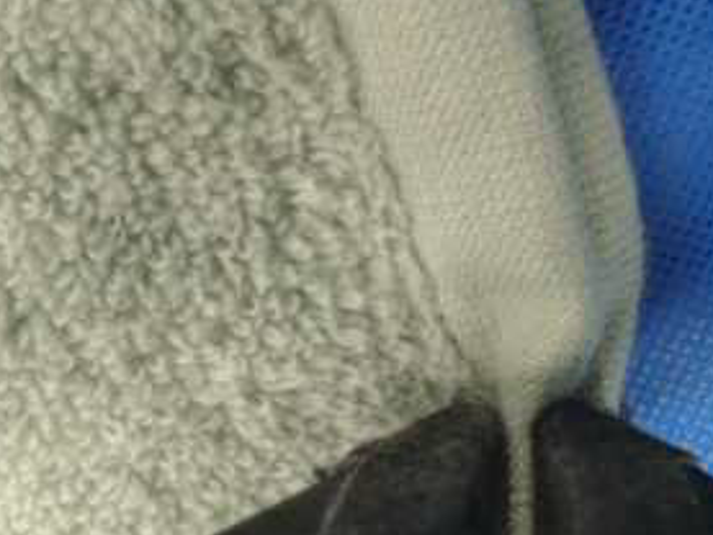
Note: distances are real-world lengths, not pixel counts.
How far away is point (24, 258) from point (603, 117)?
57 millimetres

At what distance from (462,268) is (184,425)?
0.032 m

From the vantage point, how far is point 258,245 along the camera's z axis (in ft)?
0.531

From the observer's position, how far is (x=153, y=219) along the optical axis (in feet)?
0.535

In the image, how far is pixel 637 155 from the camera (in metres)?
0.154

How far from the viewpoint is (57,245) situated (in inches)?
6.48

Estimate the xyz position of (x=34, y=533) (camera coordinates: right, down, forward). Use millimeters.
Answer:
(-32, 26, 169)

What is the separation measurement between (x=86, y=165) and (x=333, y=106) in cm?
2.4

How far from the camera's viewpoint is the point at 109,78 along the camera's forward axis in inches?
6.37

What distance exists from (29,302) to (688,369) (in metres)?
0.064

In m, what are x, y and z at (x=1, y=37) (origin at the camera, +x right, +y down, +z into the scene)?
(-0.033, -0.021, 0.163)

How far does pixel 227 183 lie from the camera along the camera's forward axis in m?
0.162

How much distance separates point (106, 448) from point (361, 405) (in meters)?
0.026

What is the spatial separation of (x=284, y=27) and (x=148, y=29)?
0.042 ft

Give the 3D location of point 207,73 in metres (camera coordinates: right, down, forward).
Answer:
(-0.014, -0.018, 0.160)

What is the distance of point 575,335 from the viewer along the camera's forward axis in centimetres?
15.6

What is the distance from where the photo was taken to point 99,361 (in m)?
0.165

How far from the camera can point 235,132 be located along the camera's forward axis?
0.161 m
